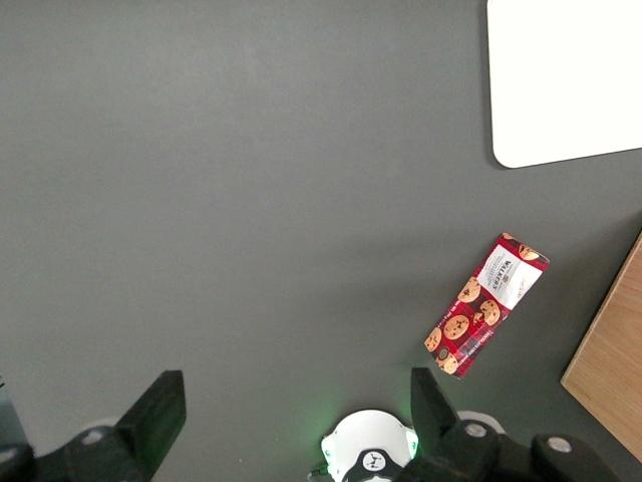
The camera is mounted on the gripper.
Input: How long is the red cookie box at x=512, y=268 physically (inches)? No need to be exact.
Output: 9 in
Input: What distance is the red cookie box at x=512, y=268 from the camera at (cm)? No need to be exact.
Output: 59 cm
